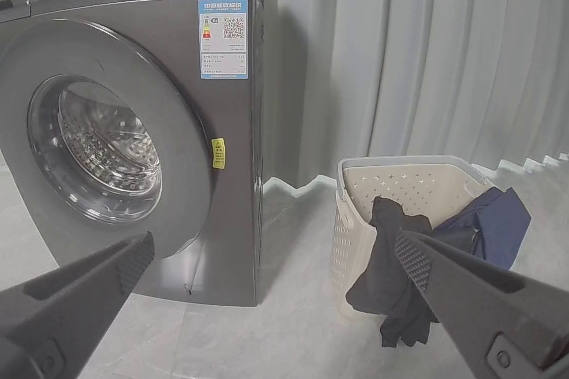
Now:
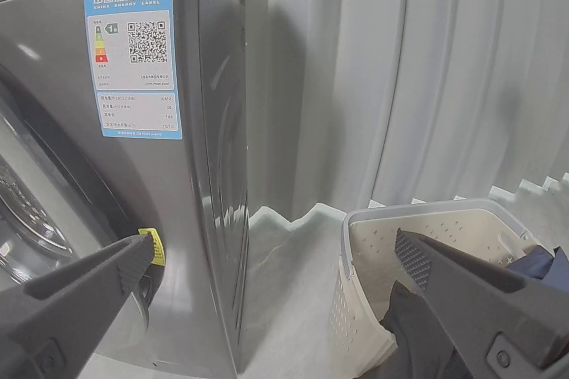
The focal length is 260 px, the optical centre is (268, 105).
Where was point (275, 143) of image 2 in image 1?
[283, 120]
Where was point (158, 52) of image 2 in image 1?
[239, 33]
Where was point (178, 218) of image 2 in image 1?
[239, 130]
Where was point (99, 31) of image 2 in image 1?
[206, 21]
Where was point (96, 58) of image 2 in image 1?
[203, 36]
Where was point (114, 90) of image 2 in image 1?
[212, 52]
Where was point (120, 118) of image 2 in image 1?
[214, 68]
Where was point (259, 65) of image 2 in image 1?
[270, 55]
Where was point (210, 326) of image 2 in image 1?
[245, 230]
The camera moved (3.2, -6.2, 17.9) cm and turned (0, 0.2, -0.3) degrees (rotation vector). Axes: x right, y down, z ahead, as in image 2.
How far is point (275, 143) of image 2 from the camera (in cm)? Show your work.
In image 1: (283, 120)
Lens distortion: small
With the camera's turn undone = (283, 120) rotated by (0, -0.2, 0.3) degrees = (282, 120)
Parallax in y = 120 - 143 = -23 px
Pixels from centre = 120 - 105 = 15 px
Depth = (focal length · move down - pixels from centre · move ahead) / parallax = (260 · (-6.2) - 15 · 17.9) / (-23) = (-1612 - 268.5) / (-23) = -1880.5 / (-23) = 81.8 cm
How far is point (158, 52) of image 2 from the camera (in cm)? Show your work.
In image 1: (239, 33)
Lens distortion: too large to triangulate
Estimated depth ≈ 16.0 cm
